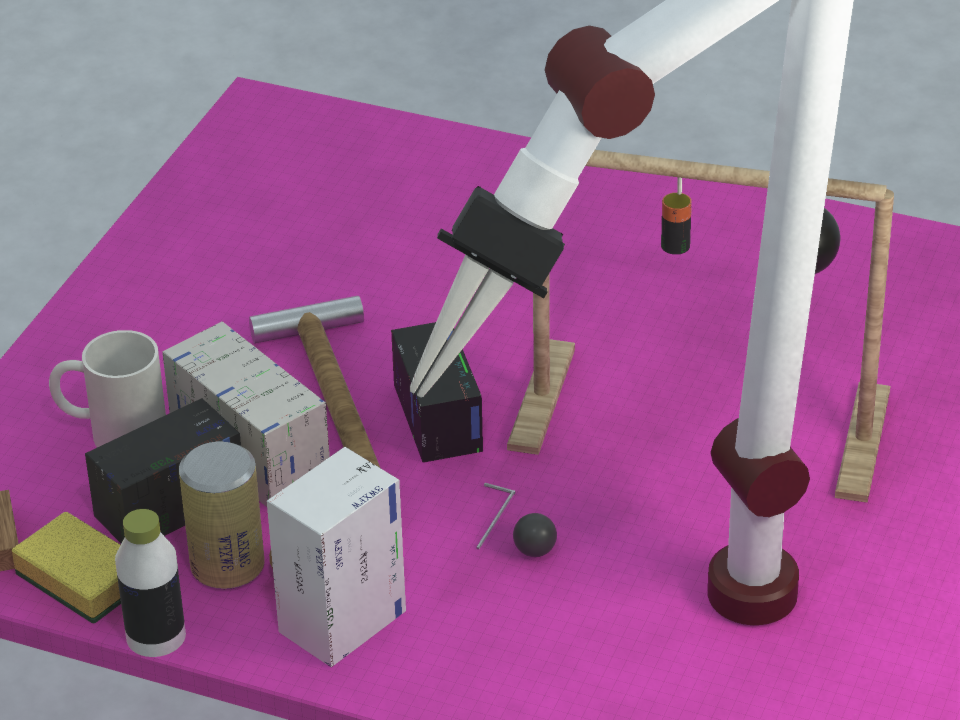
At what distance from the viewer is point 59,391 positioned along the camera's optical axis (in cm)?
255.4

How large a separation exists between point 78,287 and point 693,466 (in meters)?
0.668

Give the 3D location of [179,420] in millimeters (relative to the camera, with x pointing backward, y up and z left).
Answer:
(-2475, -55, 272)

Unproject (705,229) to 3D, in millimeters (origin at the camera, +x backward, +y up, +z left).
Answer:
(-2816, 134, -232)

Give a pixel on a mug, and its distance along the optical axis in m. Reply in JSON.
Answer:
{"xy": [115, 384], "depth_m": 2.497}

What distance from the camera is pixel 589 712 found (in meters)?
2.289

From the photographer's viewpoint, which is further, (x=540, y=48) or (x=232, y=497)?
(x=540, y=48)

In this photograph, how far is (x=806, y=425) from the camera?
8.436 feet

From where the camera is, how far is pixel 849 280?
2744 millimetres

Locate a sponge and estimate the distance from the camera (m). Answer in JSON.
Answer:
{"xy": [71, 566], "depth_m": 2.396}

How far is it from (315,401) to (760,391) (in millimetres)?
449

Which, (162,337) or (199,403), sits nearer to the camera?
(199,403)

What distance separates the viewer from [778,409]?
223.2cm

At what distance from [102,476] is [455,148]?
2.234 feet

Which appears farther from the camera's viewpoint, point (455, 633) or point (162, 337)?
point (162, 337)

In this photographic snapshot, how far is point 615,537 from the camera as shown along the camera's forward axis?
96.70 inches

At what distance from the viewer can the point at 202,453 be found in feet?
7.777

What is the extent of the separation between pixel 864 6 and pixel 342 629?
2.698 metres

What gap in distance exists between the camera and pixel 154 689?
11.523 feet
